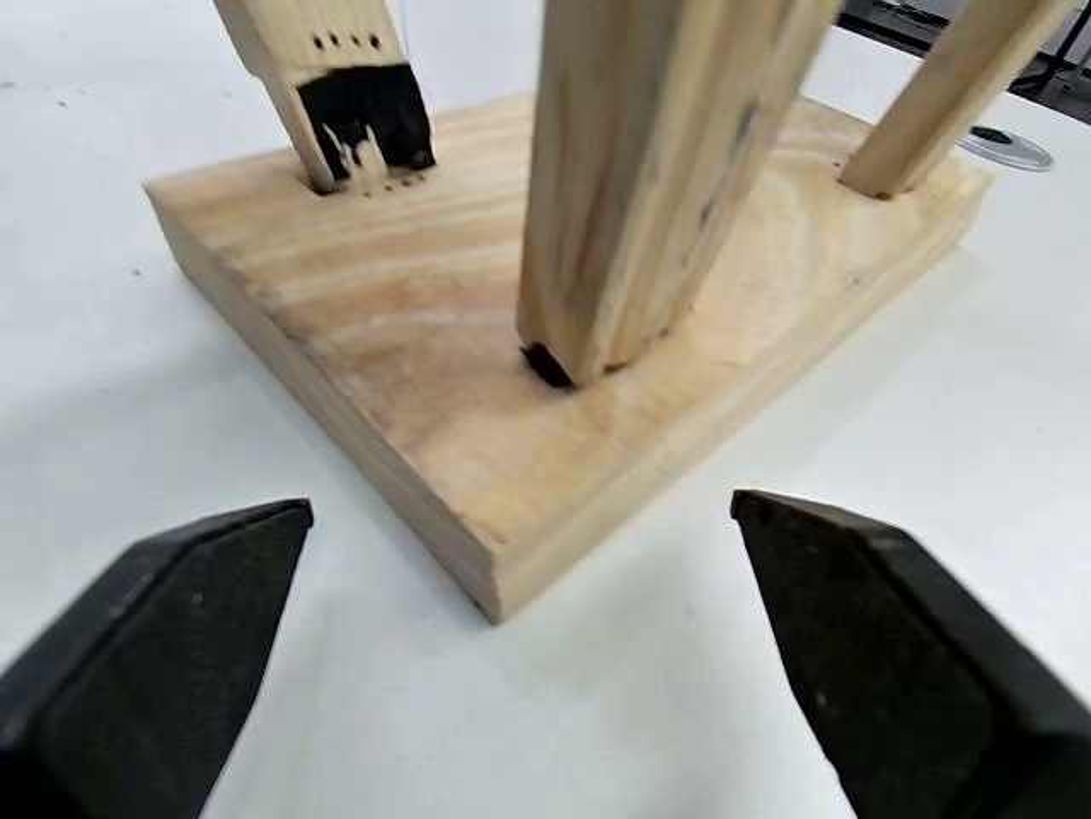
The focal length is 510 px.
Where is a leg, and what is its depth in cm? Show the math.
Location: (957, 84)
Opposite edges: (924, 62), (980, 111)
Size in the image = √((980 − 924)² + (111 − 62)²) = 74 px
Physical size ≈ 2.5 cm
Depth = focal length × physical size / size in the image = 510 × 2.5 / 74 = 17.2 cm
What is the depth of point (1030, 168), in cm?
28.5
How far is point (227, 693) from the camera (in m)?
0.073
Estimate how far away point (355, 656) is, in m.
0.105
